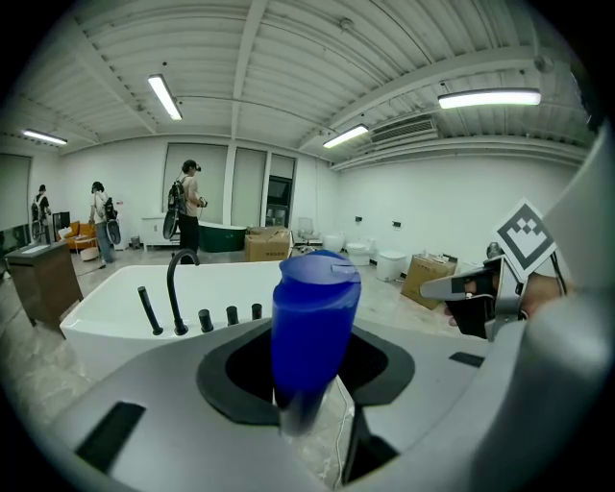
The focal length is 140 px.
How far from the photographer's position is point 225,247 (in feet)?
9.626

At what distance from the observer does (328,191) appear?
4.334 meters

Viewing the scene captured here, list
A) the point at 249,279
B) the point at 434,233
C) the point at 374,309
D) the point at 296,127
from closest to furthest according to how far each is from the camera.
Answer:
1. the point at 249,279
2. the point at 374,309
3. the point at 434,233
4. the point at 296,127

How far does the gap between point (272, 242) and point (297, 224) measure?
6.054 ft

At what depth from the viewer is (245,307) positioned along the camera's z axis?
2.204ft

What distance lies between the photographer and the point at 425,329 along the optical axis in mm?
1231

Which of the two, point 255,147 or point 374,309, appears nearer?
point 374,309

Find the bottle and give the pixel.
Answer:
[312,321]

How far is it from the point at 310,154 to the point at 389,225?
280.1cm

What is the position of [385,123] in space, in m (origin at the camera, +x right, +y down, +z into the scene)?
(1.348, -2.071, 1.752)

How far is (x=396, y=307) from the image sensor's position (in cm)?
165.3

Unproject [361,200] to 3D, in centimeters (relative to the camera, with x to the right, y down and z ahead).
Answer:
(156.1, -132.1, 363.6)

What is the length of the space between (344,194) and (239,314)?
14.339 feet

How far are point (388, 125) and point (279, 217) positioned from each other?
337.9 cm

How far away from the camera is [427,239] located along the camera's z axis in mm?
2246

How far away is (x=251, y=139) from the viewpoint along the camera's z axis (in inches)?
114.74

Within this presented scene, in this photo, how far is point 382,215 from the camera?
3099mm

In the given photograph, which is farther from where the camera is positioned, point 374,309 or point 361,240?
point 361,240
